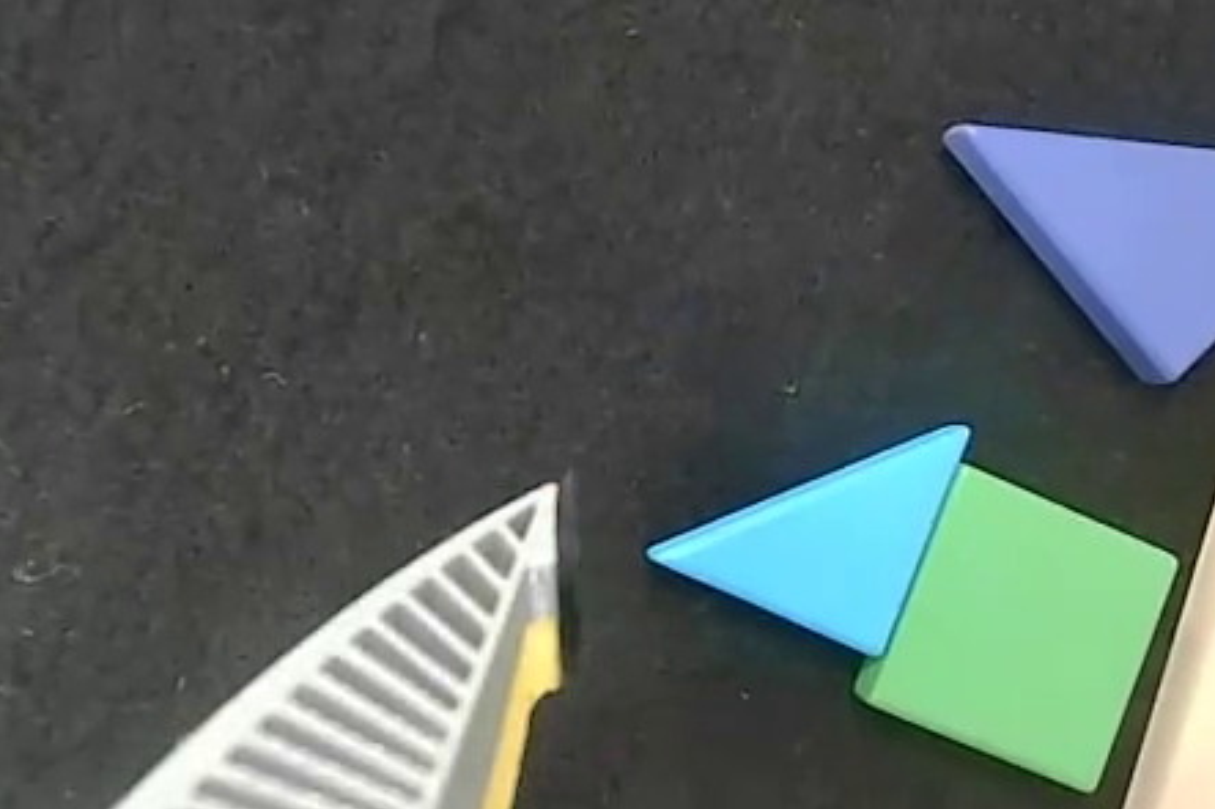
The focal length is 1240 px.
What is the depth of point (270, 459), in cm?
16.3
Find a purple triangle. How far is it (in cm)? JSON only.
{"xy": [1164, 239], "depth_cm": 17.5}
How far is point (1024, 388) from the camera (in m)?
0.18
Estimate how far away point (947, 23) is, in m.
0.18
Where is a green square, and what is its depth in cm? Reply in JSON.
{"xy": [1024, 632], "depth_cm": 16.7}
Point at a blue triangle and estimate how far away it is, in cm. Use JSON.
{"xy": [821, 549], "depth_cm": 16.4}
